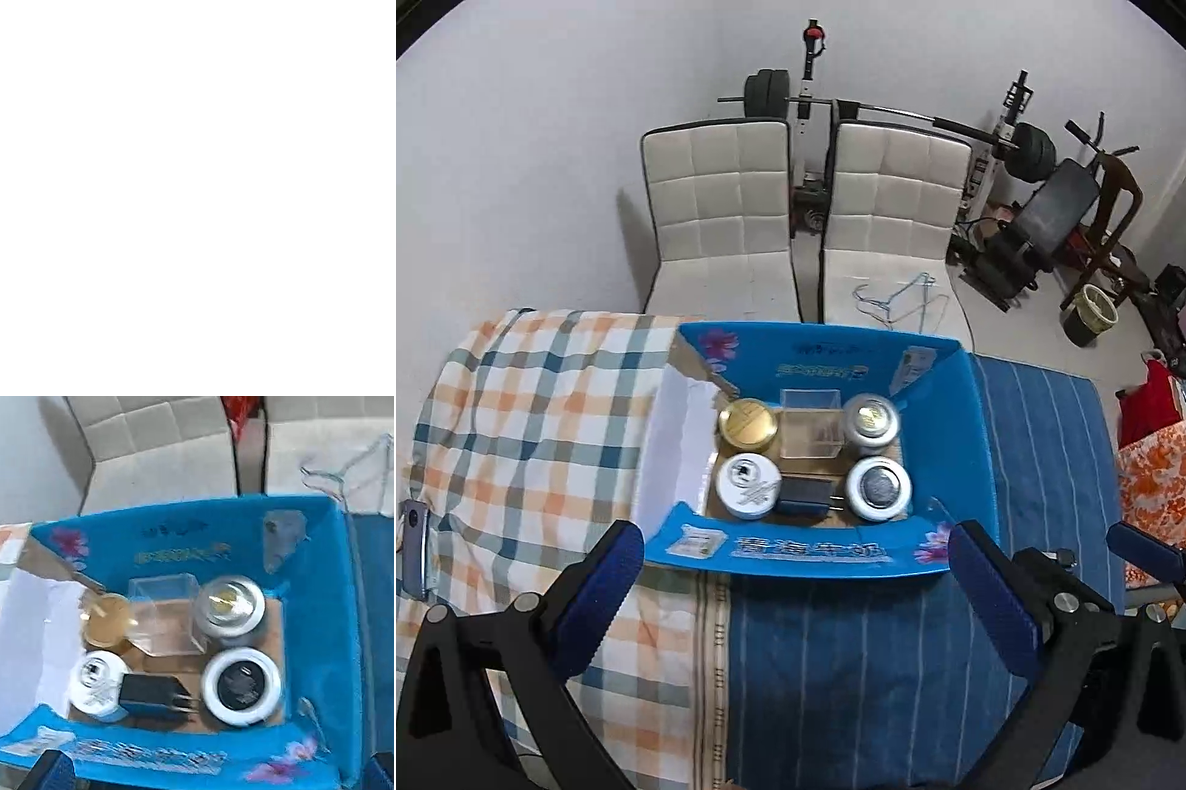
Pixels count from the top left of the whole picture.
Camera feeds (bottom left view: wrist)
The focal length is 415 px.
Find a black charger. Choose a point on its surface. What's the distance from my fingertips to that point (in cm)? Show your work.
Where the fingertips would meet: at (218, 758), depth ≈ 12.9 cm
Black charger: at (151, 701), depth ≈ 36.9 cm
Forward = object depth − fingertip depth = 36.9 − 12.9 = 24.0 cm
Right of the fingertips ≈ -5.9 cm
Down from the fingertips ≈ 1.5 cm
Distance = √(forward² + right² + down²) = √(24.0² + (-5.9)² + 1.5²) = 24.8 cm
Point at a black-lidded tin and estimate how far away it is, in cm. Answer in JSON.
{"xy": [241, 686], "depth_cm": 37.9}
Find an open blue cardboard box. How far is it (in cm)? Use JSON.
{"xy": [327, 644], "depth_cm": 32.8}
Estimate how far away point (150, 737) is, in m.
0.391
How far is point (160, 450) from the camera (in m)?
1.042
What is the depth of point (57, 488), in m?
1.168
